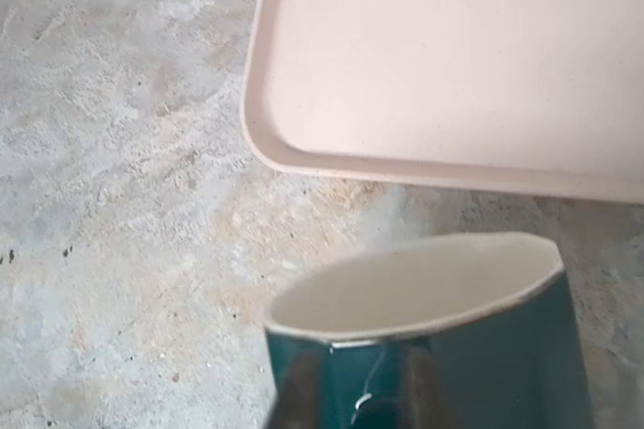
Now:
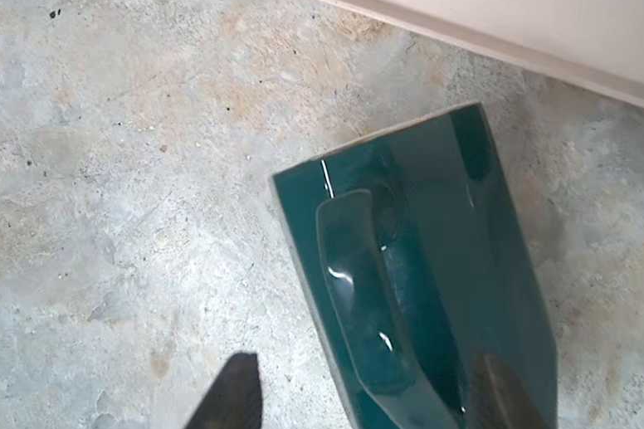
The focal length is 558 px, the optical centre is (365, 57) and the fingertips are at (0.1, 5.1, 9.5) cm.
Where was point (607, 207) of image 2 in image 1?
out of view
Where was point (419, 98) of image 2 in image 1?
[429, 255]
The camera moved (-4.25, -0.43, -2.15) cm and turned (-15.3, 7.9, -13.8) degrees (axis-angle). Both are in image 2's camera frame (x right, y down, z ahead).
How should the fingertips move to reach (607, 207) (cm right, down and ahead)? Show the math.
Same point in image 1: out of view, so can't triangulate
Estimated depth: about 23.3 cm
Right of the camera: about 10.1 cm
Down from the camera: about 5.8 cm
From the fingertips = (right, down, depth) - fingertips = (10.1, 5.8, 23.3) - (0.1, 5.1, 9.5) = (10.0, 0.7, 13.8) cm
Between the fingers? no
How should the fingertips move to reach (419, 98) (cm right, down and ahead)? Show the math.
Same point in image 1: (429, 255)
Lens distortion: small
Corrected for the turn = (429, 255) rotated by (15.3, -7.9, 13.8) degrees = (322, 99)
Shift in x = 322 - 419 = -97 px
Pixels from centre = 322 - 365 = -43 px
Depth = (focal length * move right - pixels from centre * move ahead) / shift = (558 * (-4.25) - (-43) * (-2.15)) / (-97) = (-2371.5 - 92.45) / (-97) = -2463.95 / (-97) = 25.4 cm
Right of the camera: about 2.5 cm
Down from the camera: about 1.7 cm
From the fingertips = (right, down, depth) - fingertips = (2.5, 1.7, 25.4) - (0.1, 5.1, 9.5) = (2.4, -3.4, 15.9) cm
Between the fingers? no
